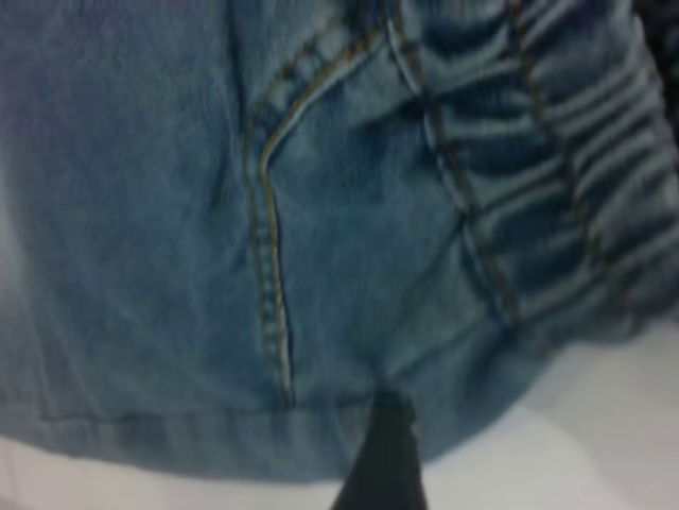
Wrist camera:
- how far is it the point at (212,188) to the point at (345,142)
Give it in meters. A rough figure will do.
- 0.05 m
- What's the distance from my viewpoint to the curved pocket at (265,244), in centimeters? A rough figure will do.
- 18 cm
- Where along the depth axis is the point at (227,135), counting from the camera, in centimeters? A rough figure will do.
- 18 cm
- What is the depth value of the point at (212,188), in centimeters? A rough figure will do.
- 19 cm
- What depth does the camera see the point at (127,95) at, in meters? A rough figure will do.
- 0.20 m
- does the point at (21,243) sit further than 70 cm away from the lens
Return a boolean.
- False
